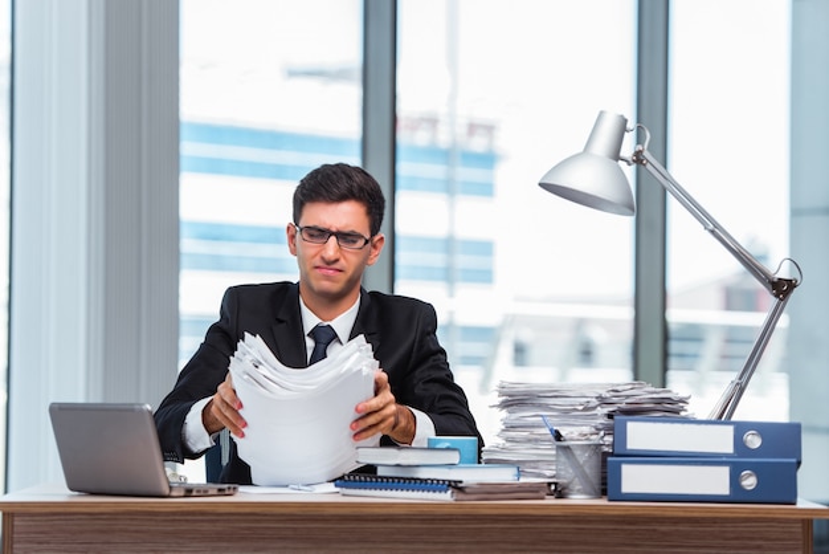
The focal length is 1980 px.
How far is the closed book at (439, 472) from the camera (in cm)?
337.9
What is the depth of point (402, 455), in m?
3.388
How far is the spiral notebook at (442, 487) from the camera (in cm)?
331.6
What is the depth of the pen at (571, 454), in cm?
340.0
